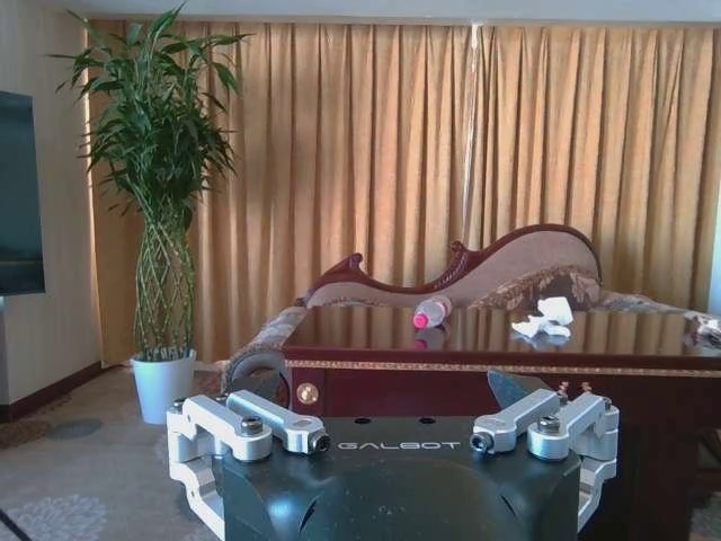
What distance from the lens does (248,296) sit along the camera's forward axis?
10.125ft

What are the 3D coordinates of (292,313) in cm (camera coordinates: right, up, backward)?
(-35.4, -18.5, -223.3)

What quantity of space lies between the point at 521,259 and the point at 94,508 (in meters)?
2.253

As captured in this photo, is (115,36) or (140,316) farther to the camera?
(115,36)

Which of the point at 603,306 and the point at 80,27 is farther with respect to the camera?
the point at 80,27

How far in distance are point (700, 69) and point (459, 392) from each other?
3.311 m

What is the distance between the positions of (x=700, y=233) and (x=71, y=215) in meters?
4.152

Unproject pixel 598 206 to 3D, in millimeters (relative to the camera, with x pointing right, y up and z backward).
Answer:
(1618, 482, -3033)

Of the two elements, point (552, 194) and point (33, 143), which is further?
point (552, 194)

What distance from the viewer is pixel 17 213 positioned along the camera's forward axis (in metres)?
2.107

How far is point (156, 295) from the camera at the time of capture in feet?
7.668

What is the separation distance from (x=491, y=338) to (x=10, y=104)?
2404 mm

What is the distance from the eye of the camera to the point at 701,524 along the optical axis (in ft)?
5.356

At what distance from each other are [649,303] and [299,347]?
180.2 centimetres

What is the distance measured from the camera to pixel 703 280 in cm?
301.9

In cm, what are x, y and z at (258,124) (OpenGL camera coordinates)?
(-69.8, 102.0, -296.2)

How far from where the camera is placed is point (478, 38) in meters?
2.893

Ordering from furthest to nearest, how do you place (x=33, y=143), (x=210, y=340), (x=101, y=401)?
(x=210, y=340), (x=101, y=401), (x=33, y=143)

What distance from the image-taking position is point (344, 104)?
2.948m

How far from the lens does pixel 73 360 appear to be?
285.4cm

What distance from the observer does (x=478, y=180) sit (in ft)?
9.777

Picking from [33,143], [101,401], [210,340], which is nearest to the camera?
[33,143]

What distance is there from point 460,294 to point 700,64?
2.331 metres
